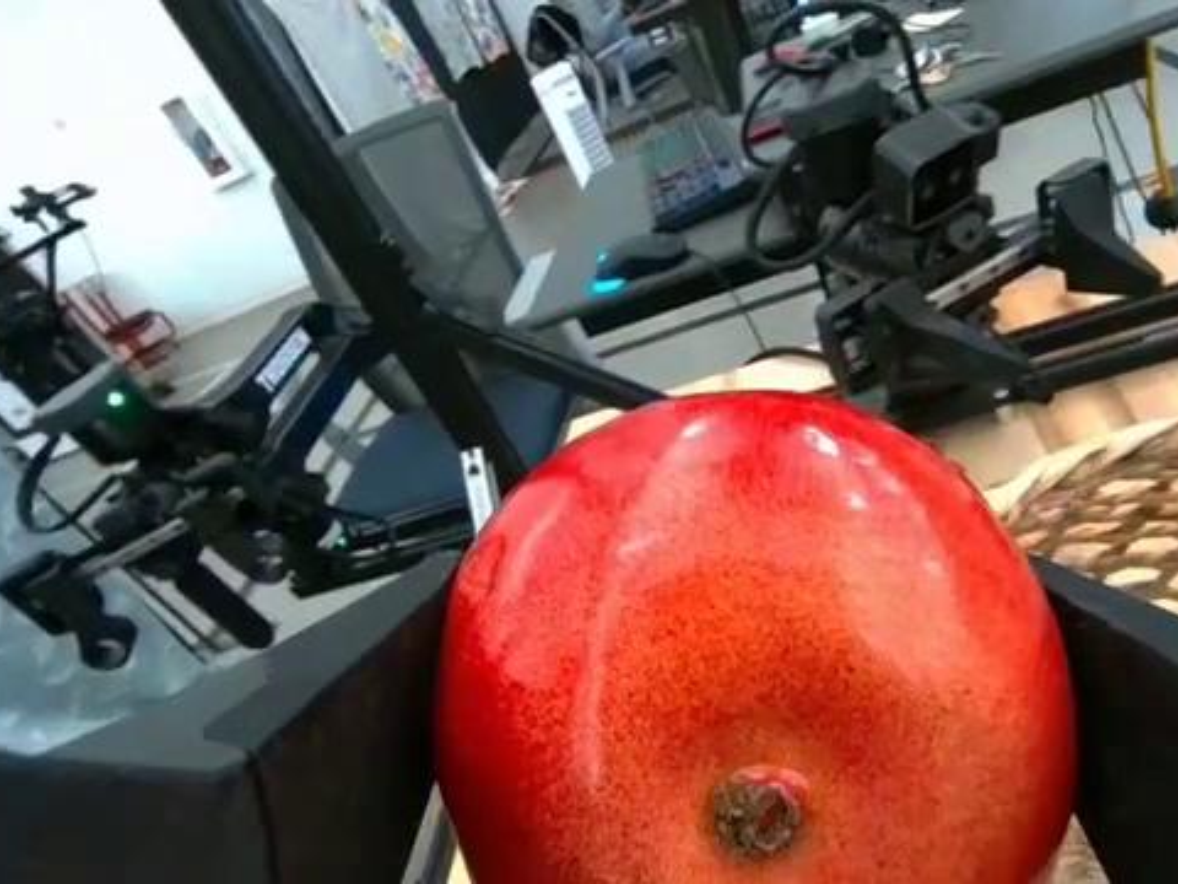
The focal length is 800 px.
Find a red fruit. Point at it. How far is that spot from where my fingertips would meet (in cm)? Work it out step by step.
Where the fingertips would meet: pixel (745, 583), depth ≈ 10.9 cm
Red fruit: pixel (759, 691), depth ≈ 7.5 cm
Ahead = object depth − fingertip depth = 7.5 − 10.9 = -3.4 cm
Right of the fingertips ≈ -0.2 cm
Down from the fingertips ≈ 0.4 cm
Distance = √(ahead² + right² + down²) = √((-3.4)² + (-0.2)² + 0.4²) = 3.4 cm
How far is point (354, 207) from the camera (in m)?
0.562
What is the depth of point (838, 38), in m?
1.114
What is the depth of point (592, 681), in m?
0.075
